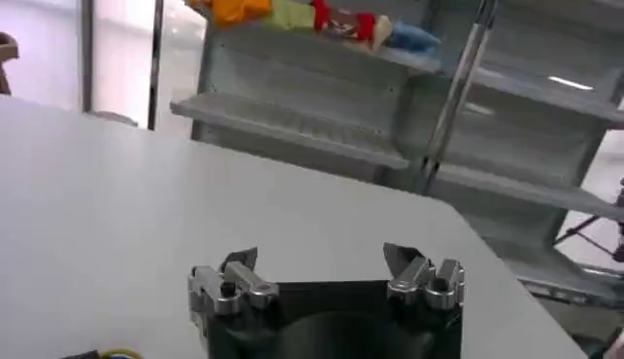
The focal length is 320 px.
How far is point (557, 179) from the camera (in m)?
1.594
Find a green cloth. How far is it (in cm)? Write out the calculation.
Pixel: (291, 17)
Edge pixels: (269, 15), (314, 15)
Span in pixels = 314 − 269 = 45 px
True span ≈ 14.6 cm
Depth = focal length × true span ÷ span in pixels = 320 × 14.6 ÷ 45 = 103.8 cm
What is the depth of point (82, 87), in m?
1.722
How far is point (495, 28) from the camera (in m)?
1.371
